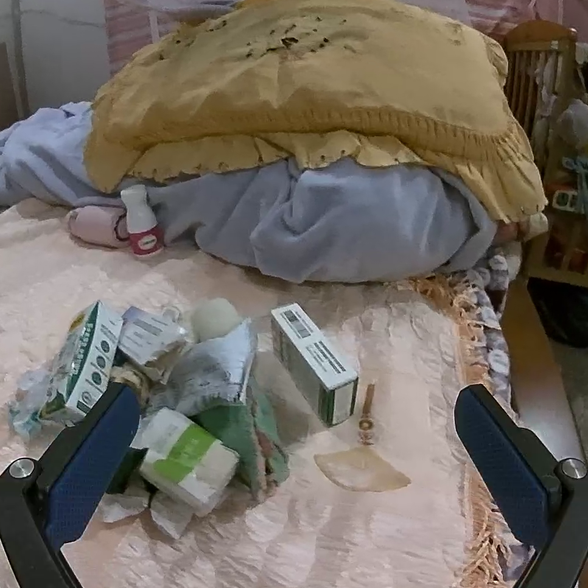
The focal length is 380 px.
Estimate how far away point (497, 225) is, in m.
0.361
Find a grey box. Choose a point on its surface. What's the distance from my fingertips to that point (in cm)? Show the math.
Where the fingertips would meet: pixel (294, 383), depth ≈ 12.9 cm
Grey box: pixel (316, 367), depth ≈ 28.0 cm
Forward = object depth - fingertip depth = 28.0 - 12.9 = 15.1 cm
Right of the fingertips ≈ 1.8 cm
Down from the fingertips ≈ 3.0 cm
Total distance = √(forward² + right² + down²) = √(15.1² + 1.8² + 3.0²) = 15.5 cm
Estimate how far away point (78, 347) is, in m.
0.276
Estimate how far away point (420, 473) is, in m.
0.238
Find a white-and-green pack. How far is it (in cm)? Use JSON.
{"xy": [190, 458], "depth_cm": 22.8}
